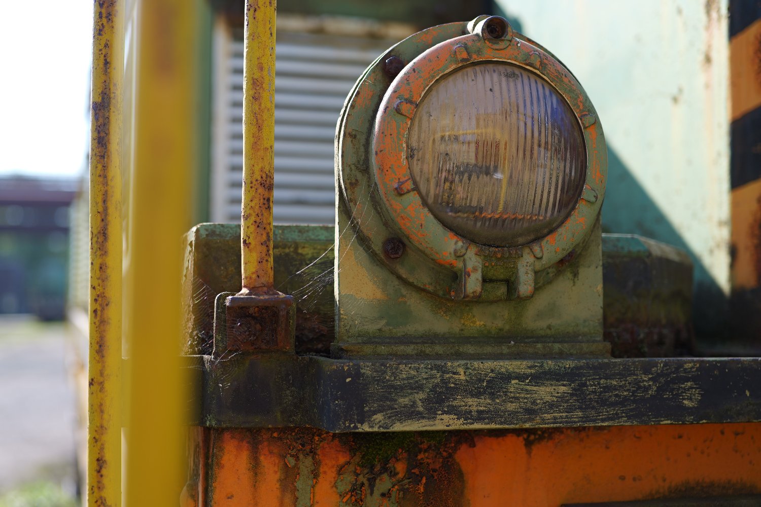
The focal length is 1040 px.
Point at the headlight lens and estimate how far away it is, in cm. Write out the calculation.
Pixel: (497, 154)
Opposite edges: (444, 77), (549, 233)
Span in pixels = √((549 − 444)² + (233 − 77)²) = 188 px
Physical span ≈ 18.1 cm
Distance = focal length × physical span ÷ span in pixels = 1040 × 18.1 ÷ 188 = 100.1 cm
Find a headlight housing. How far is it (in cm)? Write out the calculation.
Pixel: (471, 162)
Opposite edges: (418, 34), (526, 296)
Span in pixels = √((526 − 418)² + (296 − 34)²) = 283 px
Physical span ≈ 27.4 cm
Distance = focal length × physical span ÷ span in pixels = 1040 × 27.4 ÷ 283 = 100.7 cm
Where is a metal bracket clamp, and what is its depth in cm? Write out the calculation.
Pixel: (254, 323)
Opposite edges: (214, 324), (295, 321)
Span in pixels = √((295 − 214)² + (324 − 321)²) = 81 px
Physical span ≈ 7.3 cm
Distance = focal length × physical span ÷ span in pixels = 1040 × 7.3 ÷ 81 = 93.7 cm
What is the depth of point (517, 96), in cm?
100.8
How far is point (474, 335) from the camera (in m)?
1.037
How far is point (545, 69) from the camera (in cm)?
102.8
